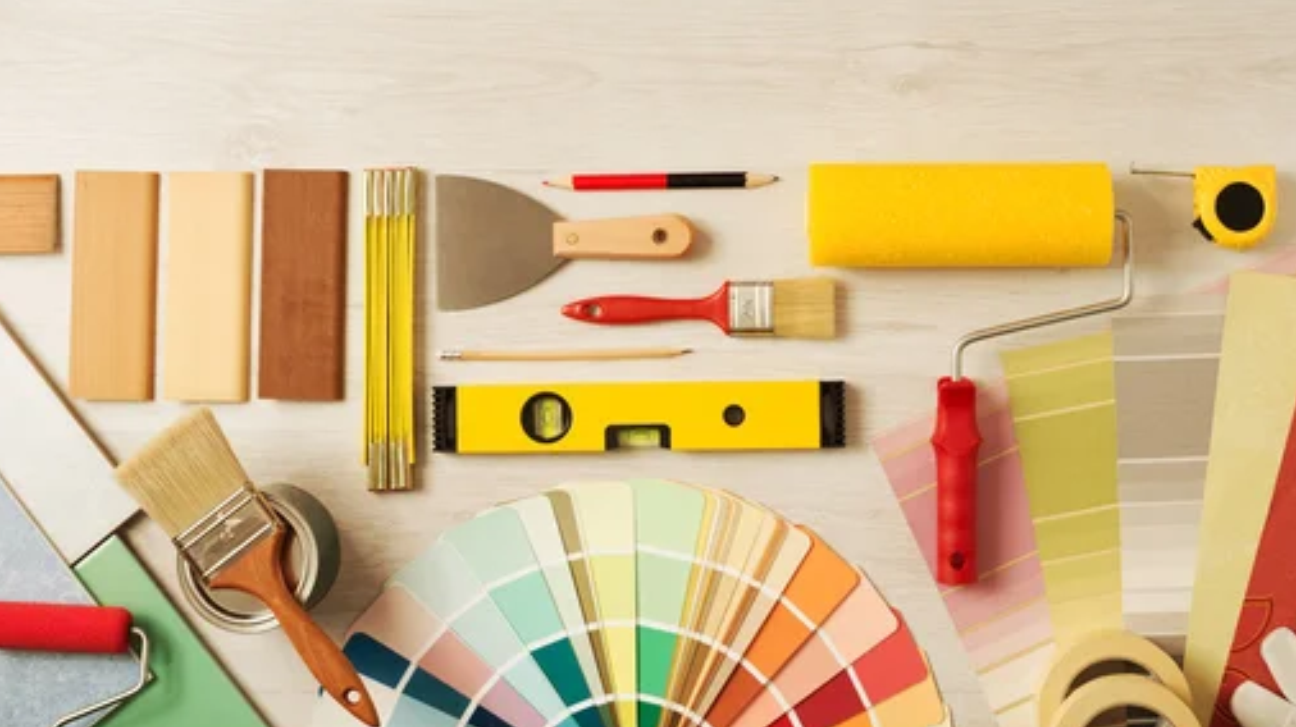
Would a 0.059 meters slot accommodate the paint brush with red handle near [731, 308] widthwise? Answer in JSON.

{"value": true}

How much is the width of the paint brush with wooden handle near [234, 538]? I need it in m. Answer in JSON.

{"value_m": 0.07}

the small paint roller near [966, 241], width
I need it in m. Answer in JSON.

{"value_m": 0.23}

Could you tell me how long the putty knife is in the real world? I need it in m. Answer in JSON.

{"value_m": 0.19}

